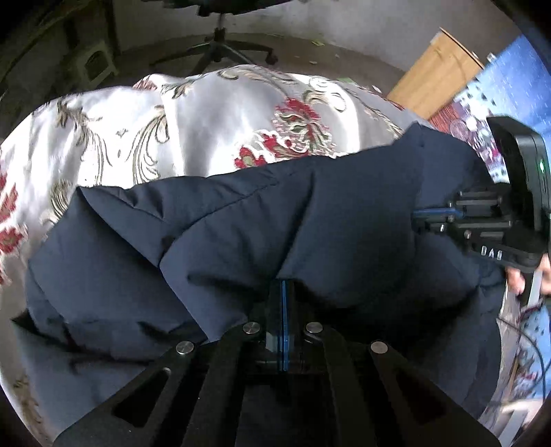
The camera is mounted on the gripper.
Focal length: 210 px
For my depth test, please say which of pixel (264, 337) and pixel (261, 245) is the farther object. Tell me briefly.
From the camera's viewpoint, the farther of pixel (264, 337) and pixel (261, 245) is pixel (261, 245).

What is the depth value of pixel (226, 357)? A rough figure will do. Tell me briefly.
Seen from the camera, pixel (226, 357) lies at a depth of 6 centimetres.

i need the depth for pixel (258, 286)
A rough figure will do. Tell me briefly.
Pixel (258, 286) is at a depth of 12 centimetres.

